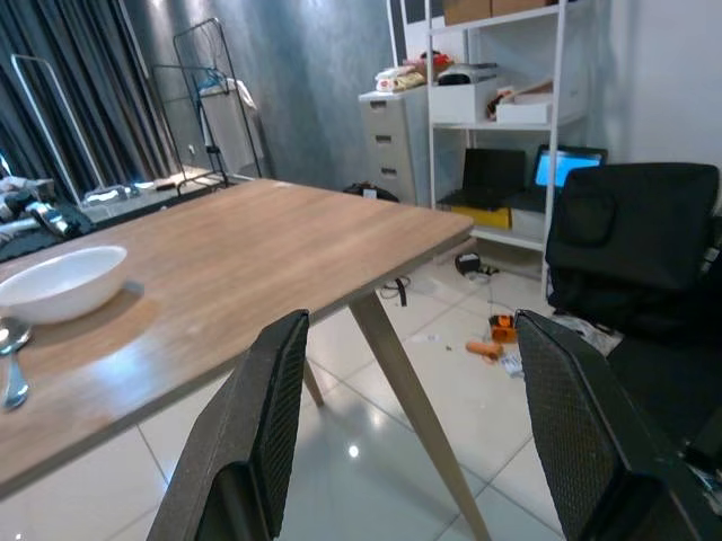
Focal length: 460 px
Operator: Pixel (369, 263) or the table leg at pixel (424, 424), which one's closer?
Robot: pixel (369, 263)
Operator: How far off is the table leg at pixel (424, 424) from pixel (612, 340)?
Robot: 846 millimetres
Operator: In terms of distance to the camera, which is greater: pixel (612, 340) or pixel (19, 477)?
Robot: pixel (612, 340)
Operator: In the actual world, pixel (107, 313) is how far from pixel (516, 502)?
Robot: 834 millimetres
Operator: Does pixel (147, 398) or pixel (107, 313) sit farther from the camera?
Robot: pixel (107, 313)
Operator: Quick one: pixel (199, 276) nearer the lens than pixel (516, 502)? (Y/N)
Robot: Y
